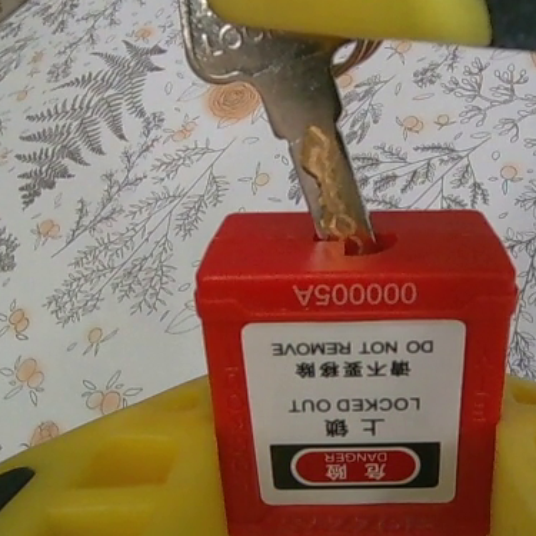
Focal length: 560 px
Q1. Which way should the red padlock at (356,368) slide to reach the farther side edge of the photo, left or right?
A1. left

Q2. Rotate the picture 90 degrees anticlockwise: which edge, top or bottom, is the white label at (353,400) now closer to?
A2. top

